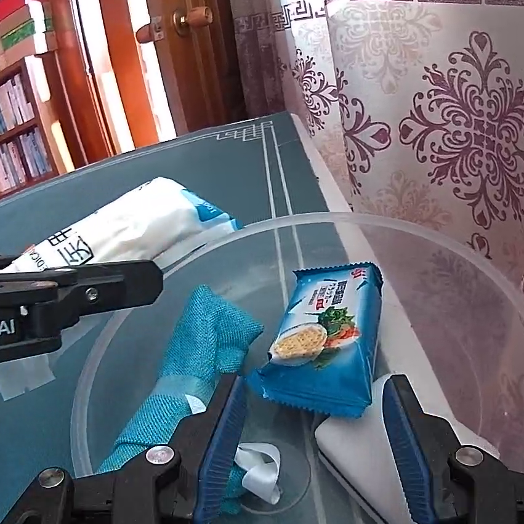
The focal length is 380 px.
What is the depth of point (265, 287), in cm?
24.5
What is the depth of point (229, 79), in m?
0.962
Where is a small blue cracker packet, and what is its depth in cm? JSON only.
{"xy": [322, 351], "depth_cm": 15.3}
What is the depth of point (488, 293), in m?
0.183
